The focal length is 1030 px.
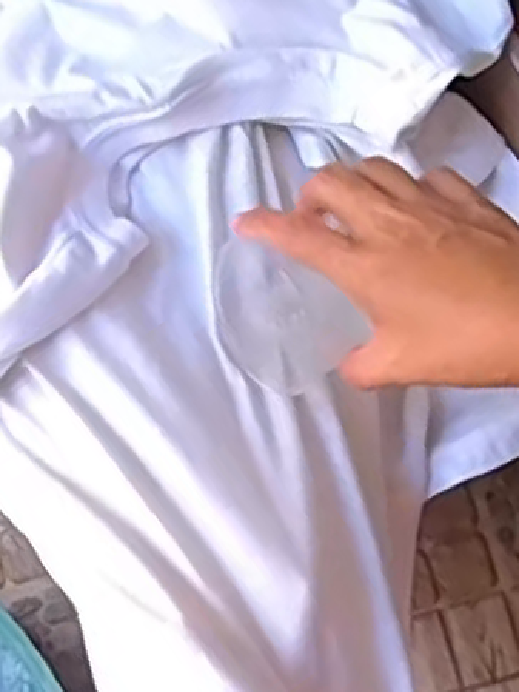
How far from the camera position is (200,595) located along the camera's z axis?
0.390 m

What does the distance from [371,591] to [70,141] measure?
0.846 ft

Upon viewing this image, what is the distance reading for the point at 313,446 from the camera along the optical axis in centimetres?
46.0

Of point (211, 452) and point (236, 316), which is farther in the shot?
point (236, 316)

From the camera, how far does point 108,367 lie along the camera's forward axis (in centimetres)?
45.9

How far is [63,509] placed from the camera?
1.380ft

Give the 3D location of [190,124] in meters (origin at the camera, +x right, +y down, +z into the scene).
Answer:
(-0.035, -0.112, 0.515)

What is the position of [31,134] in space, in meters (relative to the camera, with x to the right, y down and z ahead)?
(-0.109, -0.101, 0.490)

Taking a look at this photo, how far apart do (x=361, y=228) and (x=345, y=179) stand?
0.088ft

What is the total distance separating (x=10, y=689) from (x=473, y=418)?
311 millimetres

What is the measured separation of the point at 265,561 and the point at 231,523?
22mm

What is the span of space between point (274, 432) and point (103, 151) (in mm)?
170

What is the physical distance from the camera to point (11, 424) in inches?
18.42

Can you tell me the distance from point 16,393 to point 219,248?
11.6 centimetres

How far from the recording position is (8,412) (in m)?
0.473

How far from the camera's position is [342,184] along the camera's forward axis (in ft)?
1.416

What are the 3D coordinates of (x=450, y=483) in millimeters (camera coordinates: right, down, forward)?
(91, 65, 488)

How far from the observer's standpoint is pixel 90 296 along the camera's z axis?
47.8 centimetres

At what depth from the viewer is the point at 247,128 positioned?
20.45 inches
